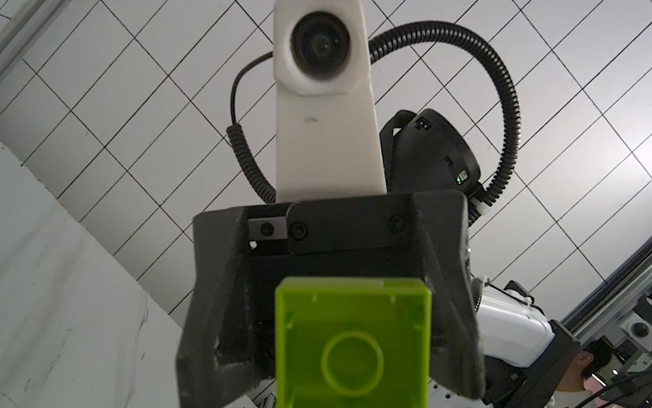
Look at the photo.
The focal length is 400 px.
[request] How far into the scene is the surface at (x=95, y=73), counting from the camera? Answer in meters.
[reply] 0.714
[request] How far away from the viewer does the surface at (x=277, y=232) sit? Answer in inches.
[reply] 6.5
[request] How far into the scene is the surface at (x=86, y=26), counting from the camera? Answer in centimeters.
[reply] 70.6
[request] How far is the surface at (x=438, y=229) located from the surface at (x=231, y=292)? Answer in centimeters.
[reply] 7.3
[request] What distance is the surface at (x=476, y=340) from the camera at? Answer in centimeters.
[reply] 9.5
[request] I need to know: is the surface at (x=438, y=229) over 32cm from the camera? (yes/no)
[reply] no
